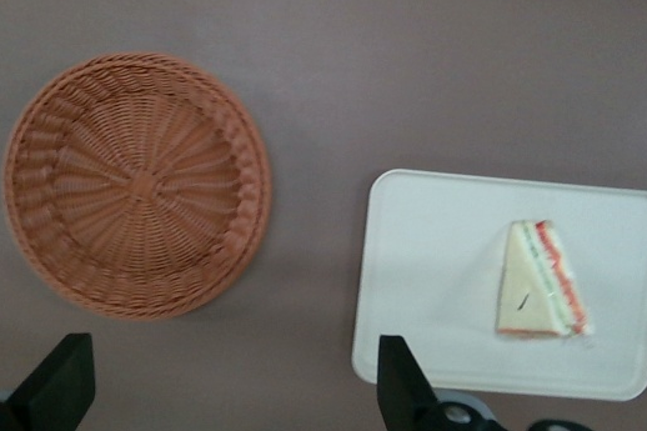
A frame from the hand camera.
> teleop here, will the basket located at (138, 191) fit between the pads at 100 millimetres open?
no
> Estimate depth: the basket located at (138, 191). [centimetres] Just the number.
56.7
